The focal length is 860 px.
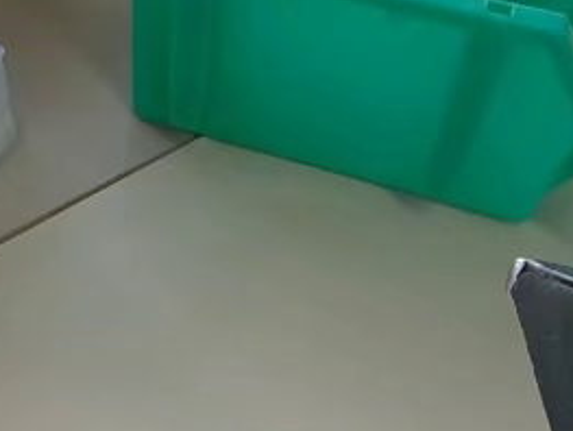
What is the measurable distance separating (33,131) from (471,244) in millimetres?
153

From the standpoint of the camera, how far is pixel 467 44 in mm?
255

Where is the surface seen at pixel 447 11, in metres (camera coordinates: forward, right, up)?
(0.247, 0.044, 0.056)

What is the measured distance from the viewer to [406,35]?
10.18 inches

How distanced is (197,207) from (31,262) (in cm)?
5.8

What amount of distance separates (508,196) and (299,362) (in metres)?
0.093

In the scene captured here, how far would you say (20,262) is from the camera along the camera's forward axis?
248 mm

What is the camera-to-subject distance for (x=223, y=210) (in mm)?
279

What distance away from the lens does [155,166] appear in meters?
0.289

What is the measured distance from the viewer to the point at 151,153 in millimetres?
298

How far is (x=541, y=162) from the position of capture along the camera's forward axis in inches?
10.84

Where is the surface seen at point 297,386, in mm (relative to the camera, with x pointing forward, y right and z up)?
(236, 3, -47)

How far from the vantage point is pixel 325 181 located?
0.974 feet

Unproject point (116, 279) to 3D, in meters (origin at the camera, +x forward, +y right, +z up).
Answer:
(0.252, -0.051, -0.019)

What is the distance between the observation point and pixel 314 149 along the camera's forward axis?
295 mm

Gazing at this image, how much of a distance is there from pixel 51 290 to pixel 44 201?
1.53 inches
